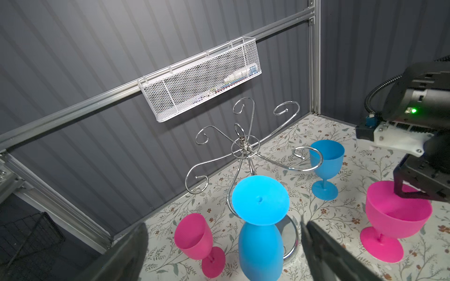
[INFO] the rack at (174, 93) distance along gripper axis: 405 millimeters.
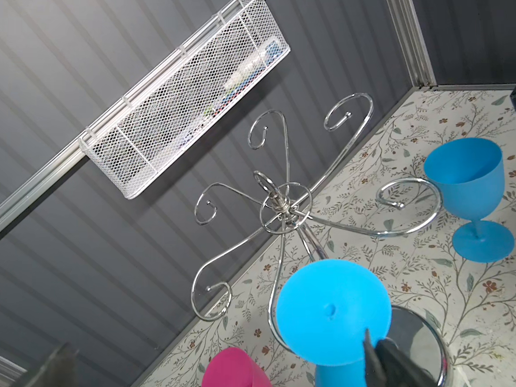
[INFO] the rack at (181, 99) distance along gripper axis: 431 millimeters.
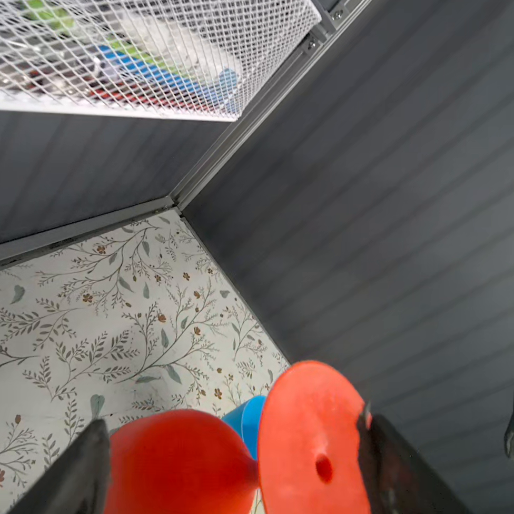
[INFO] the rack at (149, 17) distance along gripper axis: 208 millimeters.
